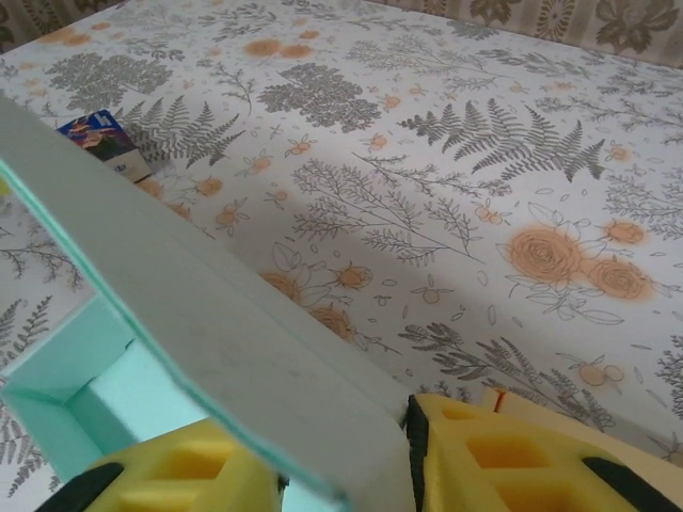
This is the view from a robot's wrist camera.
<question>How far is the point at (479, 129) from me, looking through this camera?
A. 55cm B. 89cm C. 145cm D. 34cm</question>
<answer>D</answer>
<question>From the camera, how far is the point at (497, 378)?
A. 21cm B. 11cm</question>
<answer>A</answer>
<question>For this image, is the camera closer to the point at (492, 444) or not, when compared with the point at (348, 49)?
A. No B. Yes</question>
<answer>B</answer>
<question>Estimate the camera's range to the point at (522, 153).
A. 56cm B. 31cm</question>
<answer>B</answer>
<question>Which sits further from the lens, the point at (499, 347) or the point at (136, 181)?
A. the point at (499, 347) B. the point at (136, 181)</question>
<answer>B</answer>
